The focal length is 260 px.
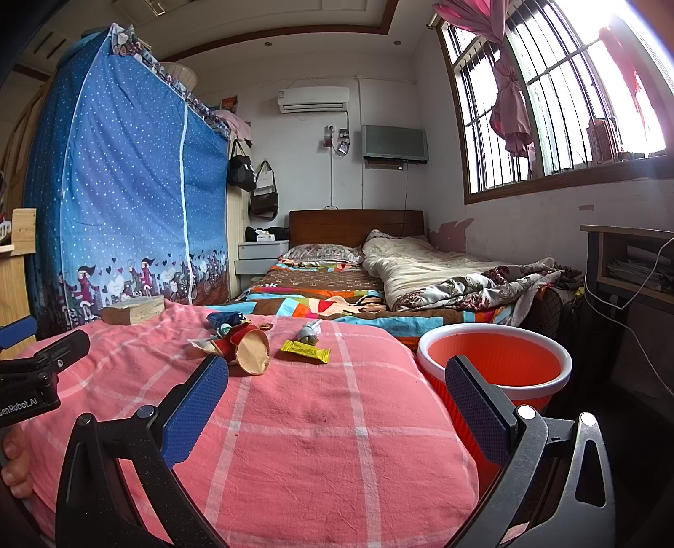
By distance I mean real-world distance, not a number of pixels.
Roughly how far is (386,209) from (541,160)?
6.017 feet

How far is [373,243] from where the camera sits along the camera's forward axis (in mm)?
2378

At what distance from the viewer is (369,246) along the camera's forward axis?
236.0cm

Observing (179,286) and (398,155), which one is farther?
(398,155)

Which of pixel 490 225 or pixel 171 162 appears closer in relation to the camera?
pixel 171 162

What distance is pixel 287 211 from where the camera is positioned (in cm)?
270.4

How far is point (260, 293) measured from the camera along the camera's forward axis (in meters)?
1.059

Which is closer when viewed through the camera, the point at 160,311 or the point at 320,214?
the point at 160,311

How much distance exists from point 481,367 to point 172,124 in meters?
1.644

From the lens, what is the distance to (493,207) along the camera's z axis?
57.54 inches

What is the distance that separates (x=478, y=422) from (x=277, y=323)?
15.44 inches

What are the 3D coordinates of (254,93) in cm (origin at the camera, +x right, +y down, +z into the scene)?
(-98.2, -230.3, 246.0)

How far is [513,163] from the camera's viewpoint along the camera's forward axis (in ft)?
4.056

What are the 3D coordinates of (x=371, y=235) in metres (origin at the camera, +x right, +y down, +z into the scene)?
(0.363, -0.449, 2.493)

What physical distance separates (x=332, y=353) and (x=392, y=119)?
3034mm

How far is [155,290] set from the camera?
0.972m

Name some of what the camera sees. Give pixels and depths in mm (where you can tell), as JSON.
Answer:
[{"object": "crushed red paper cup", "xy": [247, 348], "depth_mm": 239}, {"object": "yellow wrapper", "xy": [306, 351], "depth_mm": 291}, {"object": "grey crumpled wrapper", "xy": [310, 330], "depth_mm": 340}, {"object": "wooden desk", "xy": [632, 261]}, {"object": "patterned cover", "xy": [337, 291]}]

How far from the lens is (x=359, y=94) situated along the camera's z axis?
97.46 inches
